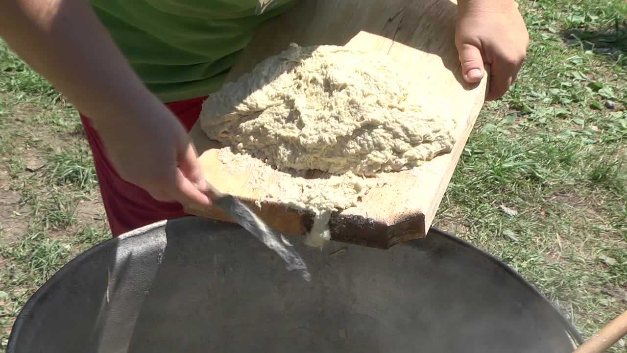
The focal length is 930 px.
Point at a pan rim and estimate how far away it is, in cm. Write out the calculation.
Position in the image: (160, 223)
Endpoints: (46, 281), (537, 289)
Size in the image = sqrt((537 - 46)^2 + (289 - 281)^2) = 491 px
True size ≈ 57.8 cm
Distance from the camera = focal length * true size / size in the image = 930 * 57.8 / 491 = 109.5 cm
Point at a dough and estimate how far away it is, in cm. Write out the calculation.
Position in the image: (326, 122)
Endpoints: (204, 109), (454, 139)
Size in the image = sqrt((454 - 204)^2 + (139 - 109)^2) = 252 px
True size ≈ 30.1 cm
Distance from the camera = focal length * true size / size in the image = 930 * 30.1 / 252 = 111.1 cm
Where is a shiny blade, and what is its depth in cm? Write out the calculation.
Position in the image: (264, 233)
Endpoints: (220, 196), (310, 276)
Size in the image = sqrt((310 - 220)^2 + (276 - 196)^2) = 120 px
True size ≈ 14.0 cm
Distance from the camera = focal length * true size / size in the image = 930 * 14.0 / 120 = 108.5 cm
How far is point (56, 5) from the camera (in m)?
0.884
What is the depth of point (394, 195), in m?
1.066
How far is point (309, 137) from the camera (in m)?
1.089
